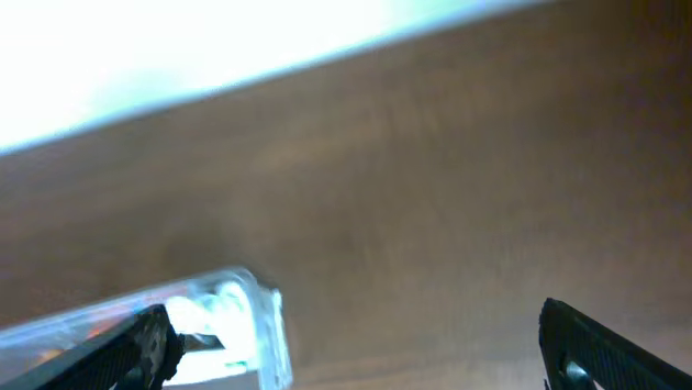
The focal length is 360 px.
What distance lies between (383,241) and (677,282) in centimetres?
29.9

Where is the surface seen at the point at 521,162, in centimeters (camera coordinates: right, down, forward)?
(21.0, -3.9, 42.8)

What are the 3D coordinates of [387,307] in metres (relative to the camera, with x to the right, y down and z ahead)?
(0.046, 0.125, 0.397)

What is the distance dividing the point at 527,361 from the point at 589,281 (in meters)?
0.107

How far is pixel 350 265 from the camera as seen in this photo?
0.417 m

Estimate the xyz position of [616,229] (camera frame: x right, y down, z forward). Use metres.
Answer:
(0.294, 0.037, 0.387)

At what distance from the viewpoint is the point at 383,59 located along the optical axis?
50.6cm

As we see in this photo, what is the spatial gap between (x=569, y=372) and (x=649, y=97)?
1.631ft

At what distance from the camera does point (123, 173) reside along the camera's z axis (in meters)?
0.509

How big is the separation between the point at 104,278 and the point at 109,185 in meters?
0.135

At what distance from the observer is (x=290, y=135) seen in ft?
1.599

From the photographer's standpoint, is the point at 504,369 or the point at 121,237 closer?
the point at 504,369

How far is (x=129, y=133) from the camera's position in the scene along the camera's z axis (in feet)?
1.747

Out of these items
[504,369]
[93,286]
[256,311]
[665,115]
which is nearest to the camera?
[256,311]

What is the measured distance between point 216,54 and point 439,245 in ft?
1.203

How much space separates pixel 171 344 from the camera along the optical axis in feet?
0.291

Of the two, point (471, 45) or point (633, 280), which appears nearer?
point (633, 280)

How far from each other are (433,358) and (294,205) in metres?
0.235

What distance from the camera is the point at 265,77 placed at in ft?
1.693

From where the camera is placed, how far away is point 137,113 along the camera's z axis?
1.741 ft

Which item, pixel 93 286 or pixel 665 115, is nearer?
pixel 665 115

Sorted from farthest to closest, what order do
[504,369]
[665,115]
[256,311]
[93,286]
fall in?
[93,286] → [665,115] → [504,369] → [256,311]

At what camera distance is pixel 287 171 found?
1.541 feet
